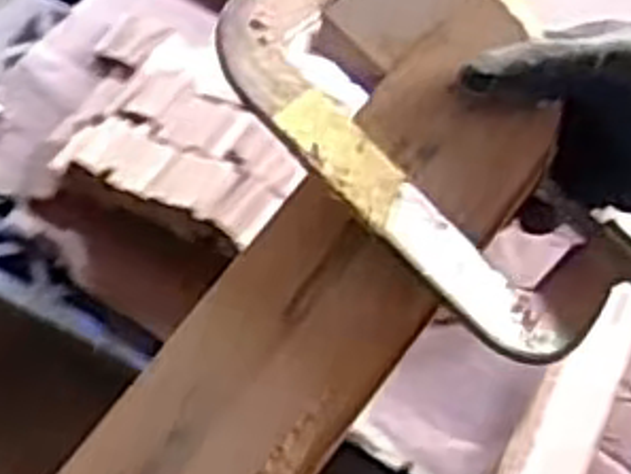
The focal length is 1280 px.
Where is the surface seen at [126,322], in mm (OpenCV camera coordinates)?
(-231, 104, 1542)

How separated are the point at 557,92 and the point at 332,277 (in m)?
0.127

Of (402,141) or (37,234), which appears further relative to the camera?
(37,234)

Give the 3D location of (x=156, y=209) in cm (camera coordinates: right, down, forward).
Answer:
(-19.5, -3.4, 155.0)

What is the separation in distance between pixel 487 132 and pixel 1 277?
1110 millimetres

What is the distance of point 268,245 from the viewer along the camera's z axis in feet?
1.801

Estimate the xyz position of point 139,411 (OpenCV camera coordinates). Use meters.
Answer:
(-0.072, 0.071, 0.514)

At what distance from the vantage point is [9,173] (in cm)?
165.7

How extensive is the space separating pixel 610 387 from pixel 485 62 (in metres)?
0.992

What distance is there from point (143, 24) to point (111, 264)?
41.2 centimetres

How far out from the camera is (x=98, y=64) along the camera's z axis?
5.806 feet

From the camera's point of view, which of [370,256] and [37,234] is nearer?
[370,256]

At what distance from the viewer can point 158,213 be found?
1550 millimetres

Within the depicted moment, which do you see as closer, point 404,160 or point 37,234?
point 404,160

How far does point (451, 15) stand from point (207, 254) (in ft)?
3.227

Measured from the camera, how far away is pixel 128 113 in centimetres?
160.8

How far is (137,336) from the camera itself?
1542 millimetres

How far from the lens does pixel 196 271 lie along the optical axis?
60.09 inches

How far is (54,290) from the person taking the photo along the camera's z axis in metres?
1.560

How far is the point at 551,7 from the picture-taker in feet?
5.999

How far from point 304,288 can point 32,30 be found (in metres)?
1.355
